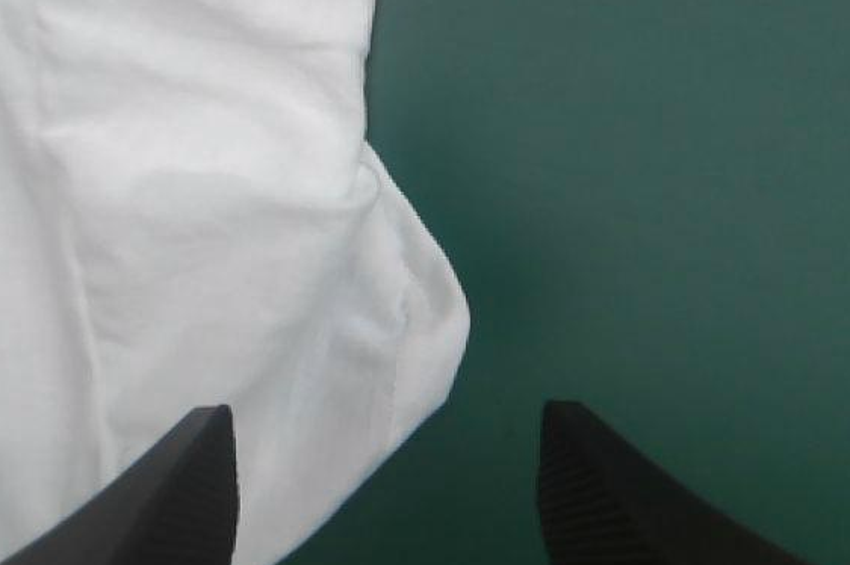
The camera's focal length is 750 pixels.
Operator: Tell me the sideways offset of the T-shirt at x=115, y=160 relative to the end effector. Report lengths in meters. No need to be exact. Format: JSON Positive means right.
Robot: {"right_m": -0.07}
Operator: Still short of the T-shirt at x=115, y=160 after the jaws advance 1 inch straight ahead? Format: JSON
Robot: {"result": true}
